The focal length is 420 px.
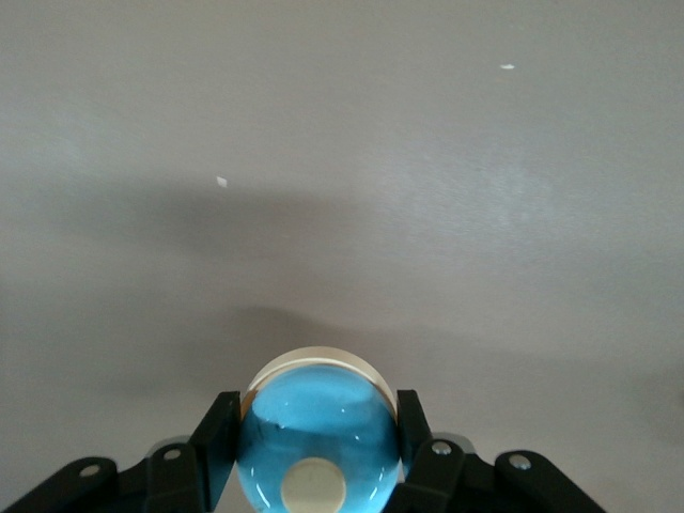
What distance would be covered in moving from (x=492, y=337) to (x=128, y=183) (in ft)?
0.723

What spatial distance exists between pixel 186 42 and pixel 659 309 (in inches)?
11.77

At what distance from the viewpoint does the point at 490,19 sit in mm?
214

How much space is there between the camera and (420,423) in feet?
0.423

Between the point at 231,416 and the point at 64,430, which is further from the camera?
the point at 64,430

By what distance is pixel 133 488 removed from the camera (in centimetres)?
10.5

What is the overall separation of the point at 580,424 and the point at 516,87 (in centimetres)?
19.6

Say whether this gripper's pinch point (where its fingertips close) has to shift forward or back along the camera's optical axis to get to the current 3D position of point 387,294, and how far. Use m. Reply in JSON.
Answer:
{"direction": "forward", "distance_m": 0.068}

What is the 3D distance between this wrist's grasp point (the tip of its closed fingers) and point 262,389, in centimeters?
2.7

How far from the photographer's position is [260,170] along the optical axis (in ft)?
0.738

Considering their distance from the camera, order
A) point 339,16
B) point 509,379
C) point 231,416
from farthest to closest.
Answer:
1. point 509,379
2. point 339,16
3. point 231,416

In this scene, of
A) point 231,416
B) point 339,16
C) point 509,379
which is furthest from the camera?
point 509,379

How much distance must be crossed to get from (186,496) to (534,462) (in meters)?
0.083

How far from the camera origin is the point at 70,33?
0.712ft

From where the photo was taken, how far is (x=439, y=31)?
215 millimetres

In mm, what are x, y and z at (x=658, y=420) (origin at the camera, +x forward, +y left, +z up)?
(239, -184, -95)

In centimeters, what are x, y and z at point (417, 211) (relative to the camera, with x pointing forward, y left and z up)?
(22.6, -4.0, 2.6)

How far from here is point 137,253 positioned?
23.1 cm

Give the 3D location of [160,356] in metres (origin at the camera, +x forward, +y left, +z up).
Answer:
(0.238, 0.106, -0.057)

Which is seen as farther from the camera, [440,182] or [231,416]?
[440,182]

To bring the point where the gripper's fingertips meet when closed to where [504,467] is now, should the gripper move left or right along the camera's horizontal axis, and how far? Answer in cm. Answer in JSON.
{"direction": "right", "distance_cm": 5.1}

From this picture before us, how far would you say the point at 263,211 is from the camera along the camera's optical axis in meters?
0.227

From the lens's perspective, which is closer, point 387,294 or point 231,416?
point 231,416

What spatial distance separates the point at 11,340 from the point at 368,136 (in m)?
0.236

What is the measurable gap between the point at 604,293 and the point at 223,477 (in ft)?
0.707

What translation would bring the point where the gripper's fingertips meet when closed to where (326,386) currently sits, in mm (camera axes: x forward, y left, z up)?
(-22, -5, 16)

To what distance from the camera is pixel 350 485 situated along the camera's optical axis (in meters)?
0.131
